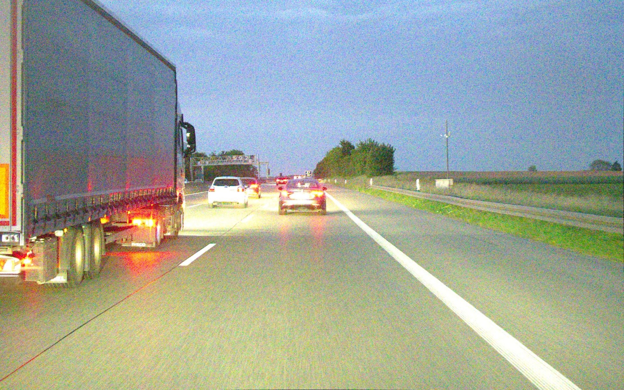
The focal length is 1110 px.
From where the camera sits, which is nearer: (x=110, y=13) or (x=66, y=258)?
(x=66, y=258)

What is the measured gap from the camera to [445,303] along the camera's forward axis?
43.9ft

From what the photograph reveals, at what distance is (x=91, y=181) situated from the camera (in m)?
15.0

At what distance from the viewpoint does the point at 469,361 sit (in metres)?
9.25

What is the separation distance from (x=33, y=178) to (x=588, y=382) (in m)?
6.44

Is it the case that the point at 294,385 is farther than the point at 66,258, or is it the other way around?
the point at 66,258

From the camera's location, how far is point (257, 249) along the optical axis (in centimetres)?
2318

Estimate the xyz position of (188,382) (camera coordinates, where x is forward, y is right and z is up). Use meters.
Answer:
(8.21, -0.89, -1.40)

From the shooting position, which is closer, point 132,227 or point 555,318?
point 555,318

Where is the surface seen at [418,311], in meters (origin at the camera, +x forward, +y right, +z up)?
(12.73, 1.24, -1.37)

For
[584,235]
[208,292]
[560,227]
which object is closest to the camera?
[208,292]

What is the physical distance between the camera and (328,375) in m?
8.59

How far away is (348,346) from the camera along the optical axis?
32.7ft

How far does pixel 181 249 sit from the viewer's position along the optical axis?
22698 mm

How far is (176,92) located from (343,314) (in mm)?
12702

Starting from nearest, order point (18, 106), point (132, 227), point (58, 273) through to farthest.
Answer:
point (18, 106) → point (58, 273) → point (132, 227)

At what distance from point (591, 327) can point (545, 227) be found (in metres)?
17.1

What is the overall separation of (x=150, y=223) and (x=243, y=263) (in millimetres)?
2586

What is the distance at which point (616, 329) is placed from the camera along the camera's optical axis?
37.1ft

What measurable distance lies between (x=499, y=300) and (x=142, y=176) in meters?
7.72

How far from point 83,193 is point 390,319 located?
4799 millimetres

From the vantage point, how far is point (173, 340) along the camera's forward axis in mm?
10337

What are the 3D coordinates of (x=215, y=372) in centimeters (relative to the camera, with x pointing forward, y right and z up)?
(876, -74, -142)
